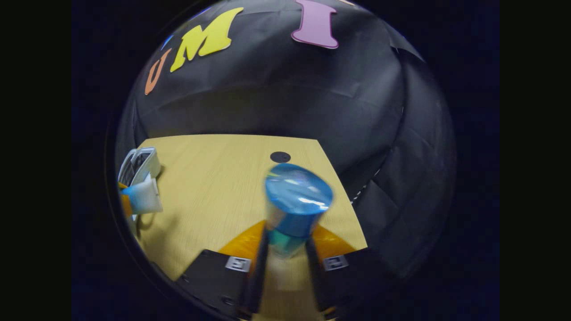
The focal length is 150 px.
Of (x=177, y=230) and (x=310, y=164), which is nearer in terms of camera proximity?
(x=177, y=230)

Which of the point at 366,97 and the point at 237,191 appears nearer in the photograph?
the point at 237,191

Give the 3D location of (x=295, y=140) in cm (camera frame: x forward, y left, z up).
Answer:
(50.4, -4.5, 13.3)

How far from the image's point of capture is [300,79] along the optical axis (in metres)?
0.424

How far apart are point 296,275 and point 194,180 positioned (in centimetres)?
28.9

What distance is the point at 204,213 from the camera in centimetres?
22.1

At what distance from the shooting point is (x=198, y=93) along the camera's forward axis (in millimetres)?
433

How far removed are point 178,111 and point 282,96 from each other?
0.470 meters

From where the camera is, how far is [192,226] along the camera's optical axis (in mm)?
195

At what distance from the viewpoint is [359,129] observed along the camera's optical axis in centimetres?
56.4

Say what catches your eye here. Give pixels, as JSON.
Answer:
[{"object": "suitcase", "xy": [140, 167]}, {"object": "tube", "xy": [142, 196]}, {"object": "bottle", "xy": [294, 200]}]

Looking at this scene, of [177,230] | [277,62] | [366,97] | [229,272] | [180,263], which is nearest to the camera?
[229,272]

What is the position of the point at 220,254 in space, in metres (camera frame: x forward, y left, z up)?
(0.077, 0.042, -0.061)

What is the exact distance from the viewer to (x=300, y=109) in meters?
0.510

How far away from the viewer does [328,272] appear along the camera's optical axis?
0.212 feet

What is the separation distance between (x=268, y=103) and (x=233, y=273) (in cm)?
56.3

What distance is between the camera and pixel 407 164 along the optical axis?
493 mm

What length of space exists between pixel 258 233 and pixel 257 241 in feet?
0.051
